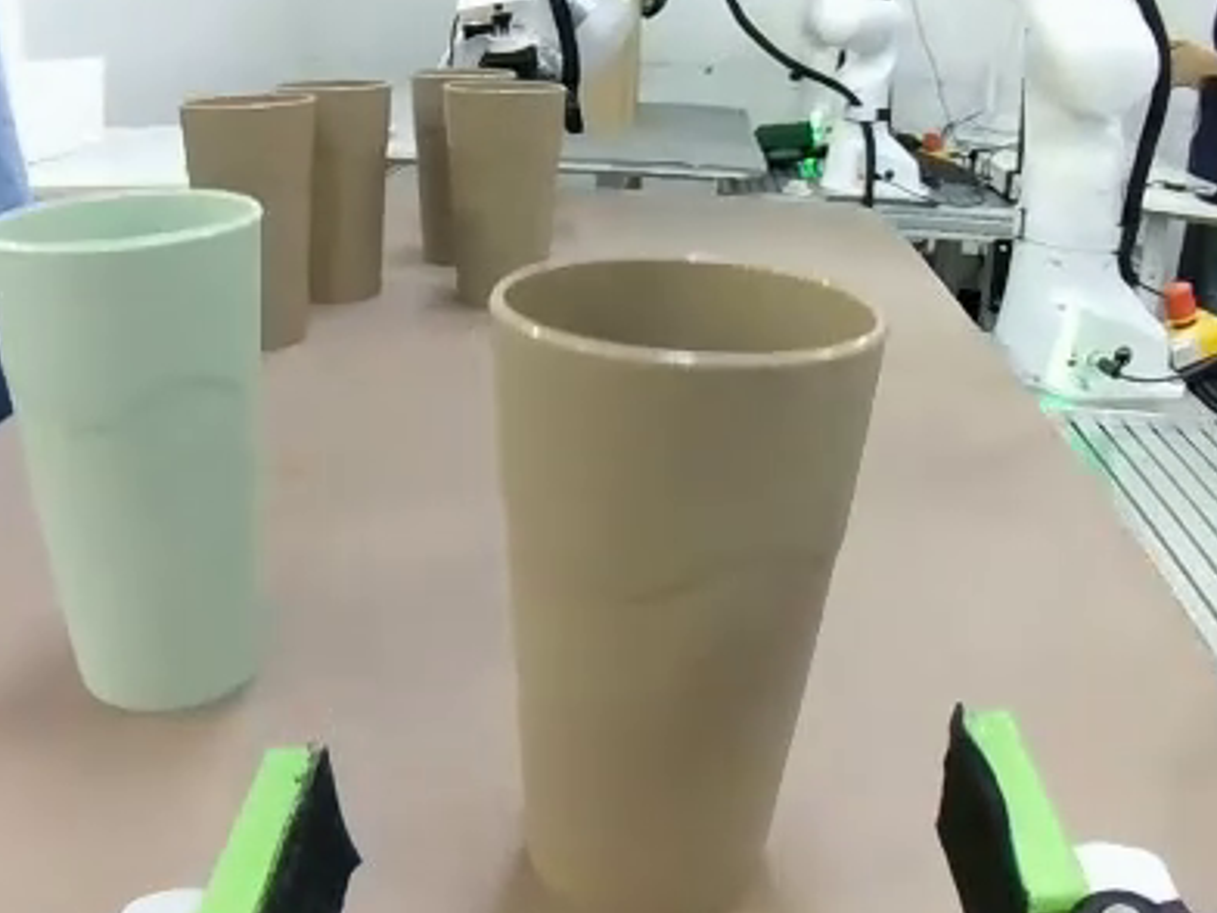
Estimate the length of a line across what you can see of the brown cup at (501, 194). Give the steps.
True size ≈ 7.3 cm
Opposite edges: (451, 194), (554, 194)
Size in the image = 554 - 451 = 103 px
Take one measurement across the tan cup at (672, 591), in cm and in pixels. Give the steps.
True size ≈ 7.2 cm
Opposite edges: (510, 591), (827, 591)
Size in the image = 827 - 510 = 317 px
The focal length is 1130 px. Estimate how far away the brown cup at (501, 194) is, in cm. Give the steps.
Distance = focal length · true size / size in the image = 1130 · 7.3 / 103 = 80.1 cm
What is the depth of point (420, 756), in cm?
34.3
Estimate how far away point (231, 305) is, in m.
0.325
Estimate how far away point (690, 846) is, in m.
0.264
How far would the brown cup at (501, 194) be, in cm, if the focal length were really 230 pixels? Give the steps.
Distance = focal length · true size / size in the image = 230 · 7.3 / 103 = 16.3 cm
